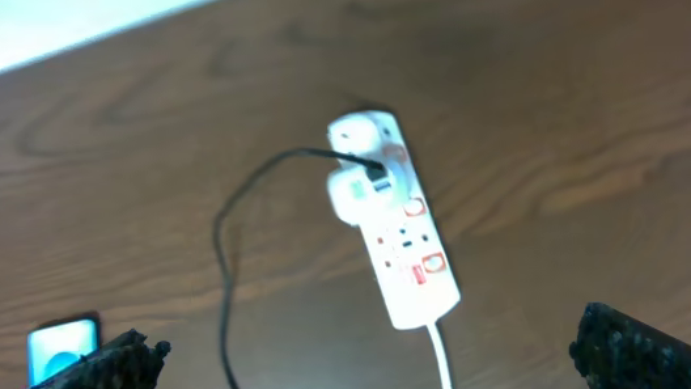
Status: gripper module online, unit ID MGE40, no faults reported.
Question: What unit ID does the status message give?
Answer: MGE40

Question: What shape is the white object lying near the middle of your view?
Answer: It is a long, narrow rectangle with rounded corners.

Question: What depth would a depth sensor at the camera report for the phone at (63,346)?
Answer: approximately 42.2 cm

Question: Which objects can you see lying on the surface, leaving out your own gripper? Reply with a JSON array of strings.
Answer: ["power strip", "plug adapter", "cable", "phone"]

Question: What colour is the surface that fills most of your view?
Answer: The surface is brown.

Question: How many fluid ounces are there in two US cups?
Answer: 16 fluid ounces

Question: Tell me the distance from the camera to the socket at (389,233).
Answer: approximately 39.0 cm

